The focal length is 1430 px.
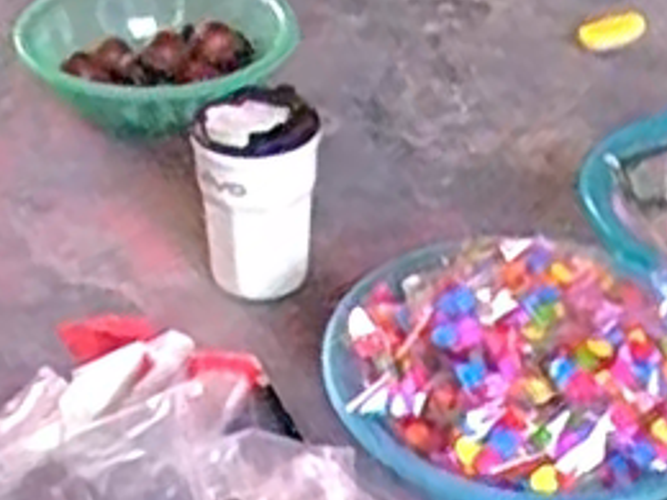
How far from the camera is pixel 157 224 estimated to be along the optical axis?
108.0 centimetres

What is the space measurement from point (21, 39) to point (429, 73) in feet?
1.180

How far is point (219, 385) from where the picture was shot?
0.922 m

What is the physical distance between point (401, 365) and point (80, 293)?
0.307 meters

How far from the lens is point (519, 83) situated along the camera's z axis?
127.3cm

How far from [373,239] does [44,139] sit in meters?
0.349

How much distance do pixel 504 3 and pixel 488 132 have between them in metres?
0.261

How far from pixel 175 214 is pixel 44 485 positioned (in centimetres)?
38.9

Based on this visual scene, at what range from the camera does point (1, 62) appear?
4.157ft

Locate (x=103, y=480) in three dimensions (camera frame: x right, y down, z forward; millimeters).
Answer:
(-118, 118, 728)

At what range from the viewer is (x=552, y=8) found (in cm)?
141.3

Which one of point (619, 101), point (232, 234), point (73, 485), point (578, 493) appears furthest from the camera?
point (619, 101)

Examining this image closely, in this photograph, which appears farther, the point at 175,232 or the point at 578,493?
the point at 175,232

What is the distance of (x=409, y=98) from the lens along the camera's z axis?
1.233 metres

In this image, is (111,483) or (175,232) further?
(175,232)

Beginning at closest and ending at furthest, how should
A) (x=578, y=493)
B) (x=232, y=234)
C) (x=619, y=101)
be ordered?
1. (x=578, y=493)
2. (x=232, y=234)
3. (x=619, y=101)

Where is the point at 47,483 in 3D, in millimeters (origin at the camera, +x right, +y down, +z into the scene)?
(-144, 118, 715)

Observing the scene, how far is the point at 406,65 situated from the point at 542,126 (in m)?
0.138

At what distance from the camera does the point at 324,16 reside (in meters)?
1.314

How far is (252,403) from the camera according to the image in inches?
37.09

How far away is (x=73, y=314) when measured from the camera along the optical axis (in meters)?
1.031

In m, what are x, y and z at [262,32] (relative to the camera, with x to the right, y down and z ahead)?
(-0.062, -0.192, 1.261)
